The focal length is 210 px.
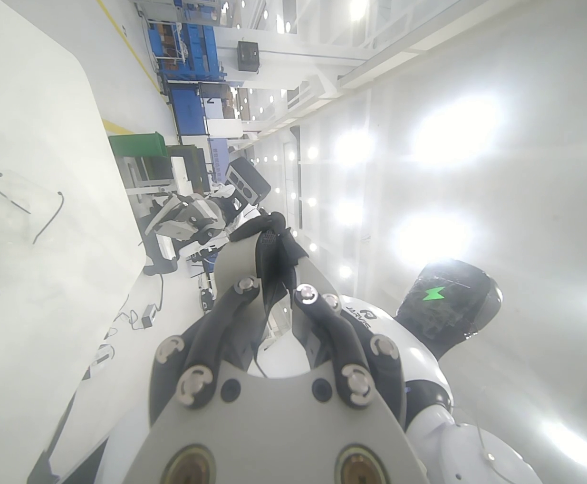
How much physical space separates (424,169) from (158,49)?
5.962 m

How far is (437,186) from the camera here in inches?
143.37

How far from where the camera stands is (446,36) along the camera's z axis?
10.380ft

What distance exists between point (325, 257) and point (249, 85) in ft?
17.286

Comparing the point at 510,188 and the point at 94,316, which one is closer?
the point at 94,316

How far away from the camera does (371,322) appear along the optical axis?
46.0 centimetres

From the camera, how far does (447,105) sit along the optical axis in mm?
3357

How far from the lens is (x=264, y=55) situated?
16.984ft

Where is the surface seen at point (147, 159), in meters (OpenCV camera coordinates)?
(-1.873, -1.052, 2.574)

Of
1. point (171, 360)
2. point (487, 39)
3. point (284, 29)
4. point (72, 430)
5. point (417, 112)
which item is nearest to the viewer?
point (171, 360)

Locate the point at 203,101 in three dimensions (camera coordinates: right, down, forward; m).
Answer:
(-2.481, -3.831, 5.602)

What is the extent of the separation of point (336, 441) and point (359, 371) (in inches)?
0.74

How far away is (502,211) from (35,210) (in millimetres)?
4177

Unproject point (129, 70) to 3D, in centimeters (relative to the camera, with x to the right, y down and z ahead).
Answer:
(-245.3, -255.3, 297.1)

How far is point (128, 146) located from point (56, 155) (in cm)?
233.9

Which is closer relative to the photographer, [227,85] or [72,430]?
[72,430]

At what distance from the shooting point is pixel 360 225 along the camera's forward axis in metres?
5.188

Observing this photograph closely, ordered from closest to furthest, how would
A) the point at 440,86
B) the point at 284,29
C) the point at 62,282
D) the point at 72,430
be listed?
the point at 62,282, the point at 72,430, the point at 440,86, the point at 284,29

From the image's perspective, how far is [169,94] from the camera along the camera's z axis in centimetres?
518.7

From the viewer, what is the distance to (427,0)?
3191mm

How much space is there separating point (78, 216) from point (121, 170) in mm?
2377

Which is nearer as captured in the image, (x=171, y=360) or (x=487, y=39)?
(x=171, y=360)

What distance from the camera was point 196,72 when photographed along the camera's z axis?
488.8cm
